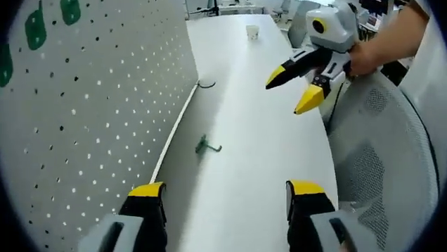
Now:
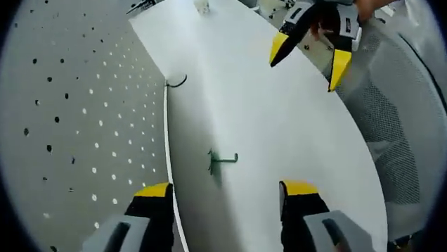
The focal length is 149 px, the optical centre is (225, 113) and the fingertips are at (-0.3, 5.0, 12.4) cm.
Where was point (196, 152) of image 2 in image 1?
[194, 134]
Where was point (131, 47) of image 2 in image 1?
[178, 48]
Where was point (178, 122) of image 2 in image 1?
[192, 113]
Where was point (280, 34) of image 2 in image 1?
[280, 67]
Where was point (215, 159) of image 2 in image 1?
[205, 144]
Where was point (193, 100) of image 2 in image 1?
[211, 102]
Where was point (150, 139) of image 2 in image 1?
[162, 119]
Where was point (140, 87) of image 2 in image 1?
[172, 81]
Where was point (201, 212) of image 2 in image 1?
[173, 178]
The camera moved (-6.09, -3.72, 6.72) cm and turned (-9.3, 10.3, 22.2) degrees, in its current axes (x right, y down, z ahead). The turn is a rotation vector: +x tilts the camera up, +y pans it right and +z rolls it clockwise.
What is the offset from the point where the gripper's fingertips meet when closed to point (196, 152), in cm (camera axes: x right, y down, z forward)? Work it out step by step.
In image 1: (194, 134)
Lens distortion: small
With the camera's turn undone = (194, 134) rotated by (9.3, -10.3, -22.2) degrees = (172, 126)
Parallax in y = 126 - 152 = -26 px
Pixels from centre = 126 - 113 = 13 px
Depth = (focal length × move down - pixels from centre × move ahead) / parallax = (149 × (-3.72) - 13 × 6.72) / (-26) = (-554.28 - 87.36) / (-26) = -641.64 / (-26) = 24.7 cm
Right of the camera ≈ -4.9 cm
Down from the camera ≈ 6.6 cm
From the fingertips = (right, down, depth) - fingertips = (-4.9, 6.6, 24.7) - (-0.3, 5.0, 12.4) = (-4.6, 1.6, 12.3) cm
Between the fingers? no
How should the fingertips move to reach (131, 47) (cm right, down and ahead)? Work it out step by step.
In image 1: (178, 48)
Lens distortion: too large to triangulate
Depth ≈ 21.3 cm
Right of the camera ≈ -17.0 cm
Down from the camera ≈ -12.1 cm
From the fingertips = (right, down, depth) - fingertips = (-17.0, -12.1, 21.3) - (-0.3, 5.0, 12.4) = (-16.7, -17.1, 8.9) cm
Between the fingers? no
